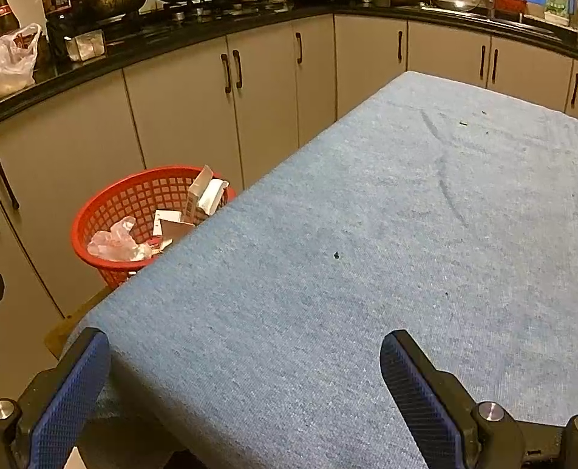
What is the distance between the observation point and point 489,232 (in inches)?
10.90

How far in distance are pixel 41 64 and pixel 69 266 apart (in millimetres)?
561

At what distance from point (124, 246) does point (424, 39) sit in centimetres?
147.5

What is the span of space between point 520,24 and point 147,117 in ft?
5.349

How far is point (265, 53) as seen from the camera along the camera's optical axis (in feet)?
3.922

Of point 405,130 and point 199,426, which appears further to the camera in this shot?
point 405,130

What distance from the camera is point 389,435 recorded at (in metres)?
0.156

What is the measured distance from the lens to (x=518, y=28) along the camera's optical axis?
3.760ft

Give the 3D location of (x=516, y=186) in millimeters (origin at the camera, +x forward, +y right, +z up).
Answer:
(333, 238, 48)

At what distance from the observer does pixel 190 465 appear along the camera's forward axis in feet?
0.954

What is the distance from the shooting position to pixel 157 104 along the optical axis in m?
0.886

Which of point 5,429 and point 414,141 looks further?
point 414,141

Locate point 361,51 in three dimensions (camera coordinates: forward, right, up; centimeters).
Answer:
(153.1, 34.8, 82.1)

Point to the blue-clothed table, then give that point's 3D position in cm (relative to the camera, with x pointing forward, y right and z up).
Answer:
[464,235], at (27.4, 14.1, -0.1)

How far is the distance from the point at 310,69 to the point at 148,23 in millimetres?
704

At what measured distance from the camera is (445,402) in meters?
0.079

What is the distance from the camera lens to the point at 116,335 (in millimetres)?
201

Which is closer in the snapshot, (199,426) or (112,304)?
(199,426)
